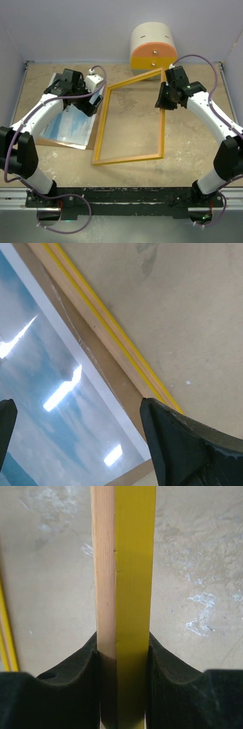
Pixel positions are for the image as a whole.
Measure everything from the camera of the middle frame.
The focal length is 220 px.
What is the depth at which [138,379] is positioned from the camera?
10.97 inches

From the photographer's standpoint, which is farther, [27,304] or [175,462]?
[27,304]

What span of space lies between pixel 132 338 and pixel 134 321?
0.021m

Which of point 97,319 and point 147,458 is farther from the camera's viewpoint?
point 147,458

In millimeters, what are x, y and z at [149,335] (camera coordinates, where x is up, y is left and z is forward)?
(35, -32, 273)

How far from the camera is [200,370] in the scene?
0.936ft

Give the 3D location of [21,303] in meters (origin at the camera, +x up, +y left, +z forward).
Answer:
(0.074, 0.122, 0.251)

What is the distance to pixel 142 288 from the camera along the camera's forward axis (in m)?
0.265

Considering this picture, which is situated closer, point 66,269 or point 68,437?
point 66,269

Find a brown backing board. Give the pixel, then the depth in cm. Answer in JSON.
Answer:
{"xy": [115, 378], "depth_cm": 27.5}

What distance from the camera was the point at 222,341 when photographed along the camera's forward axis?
11.16 inches

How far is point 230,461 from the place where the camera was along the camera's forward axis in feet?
0.211

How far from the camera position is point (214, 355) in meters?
0.285

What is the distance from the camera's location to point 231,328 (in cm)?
28.2

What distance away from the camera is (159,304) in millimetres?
269

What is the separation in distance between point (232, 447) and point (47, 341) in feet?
0.763

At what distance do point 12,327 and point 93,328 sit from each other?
0.101 metres

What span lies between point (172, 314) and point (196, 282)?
0.152 feet
